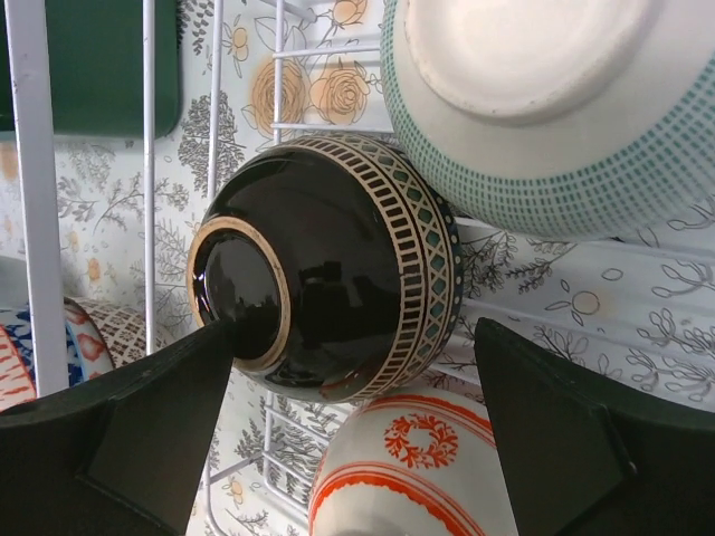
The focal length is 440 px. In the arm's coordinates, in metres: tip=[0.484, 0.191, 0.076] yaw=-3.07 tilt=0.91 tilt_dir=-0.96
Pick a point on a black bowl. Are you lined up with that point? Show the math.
Black bowl: pixel (326, 246)
Spot straight below the gripper: (353, 329)
Gap right in the image ≈ 0.001 m
Gap up in the image ≈ 0.029 m
Image right, in the arm's axes = (cos(yaw), sin(yaw)) = (cos(-3.07), sin(-3.07)) = (-0.997, -0.072)
Image up, in the arm's axes = (-sin(yaw), cos(yaw)) = (0.072, -0.997)
Move = gap right · image right + gap up · image up = 0.001 · (-0.997, -0.072) + 0.029 · (0.072, -0.997) = (0.001, -0.029) m
Goal = tip + move = (0.484, 0.191) + (0.001, -0.029) = (0.485, 0.162) m
Length of the move = √(0.001² + (-0.029)²) = 0.029 m
Lined up (within 0.02 m)? 0.029 ≥ 0.02, so no
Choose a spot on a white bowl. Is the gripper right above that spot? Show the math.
White bowl: pixel (556, 117)
Spot straight below the gripper: (353, 329)
Gap right in the image ≈ 0.064 m
Gap up in the image ≈ 0.059 m
Image right, in the arm's axes = (cos(yaw), sin(yaw)) = (cos(-3.07), sin(-3.07)) = (-0.997, -0.072)
Image up, in the arm's axes = (-sin(yaw), cos(yaw)) = (0.072, -0.997)
Move = gap right · image right + gap up · image up = 0.064 · (-0.997, -0.072) + 0.059 · (0.072, -0.997) = (-0.060, -0.063) m
Goal = tip + move = (0.484, 0.191) + (-0.060, -0.063) = (0.424, 0.128) m
Length of the move = √((-0.060)² + (-0.063)²) = 0.087 m
Lined up (within 0.02 m)? 0.087 ≥ 0.02, so no
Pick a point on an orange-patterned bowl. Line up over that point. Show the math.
Orange-patterned bowl: pixel (410, 466)
Spot straight below the gripper: (353, 329)
Gap right in the image ≈ 0.021 m
Gap up in the image ≈ -0.045 m
Image right, in the arm's axes = (cos(yaw), sin(yaw)) = (cos(-3.07), sin(-3.07)) = (-0.997, -0.072)
Image up, in the arm's axes = (-sin(yaw), cos(yaw)) = (0.072, -0.997)
Move = gap right · image right + gap up · image up = 0.021 · (-0.997, -0.072) + (-0.045) · (0.072, -0.997) = (-0.024, 0.043) m
Goal = tip + move = (0.484, 0.191) + (-0.024, 0.043) = (0.460, 0.234) m
Length of the move = √((-0.024)² + 0.043²) = 0.049 m
Lined up to begin with (within 0.02 m)? 0.049 ≥ 0.02, so no
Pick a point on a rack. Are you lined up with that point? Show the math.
Rack: pixel (34, 41)
Spot straight below the gripper: (353, 329)
Gap right in the image ≈ -0.083 m
Gap up in the image ≈ 0.092 m
Image right, in the arm's axes = (cos(yaw), sin(yaw)) = (cos(-3.07), sin(-3.07)) = (-0.997, -0.072)
Image up, in the arm's axes = (-sin(yaw), cos(yaw)) = (0.072, -0.997)
Move = gap right · image right + gap up · image up = -0.083 · (-0.997, -0.072) + 0.092 · (0.072, -0.997) = (0.089, -0.086) m
Goal = tip + move = (0.484, 0.191) + (0.089, -0.086) = (0.573, 0.105) m
Length of the move = √(0.089² + (-0.086)²) = 0.124 m
Lined up (within 0.02 m)? 0.124 ≥ 0.02, so no
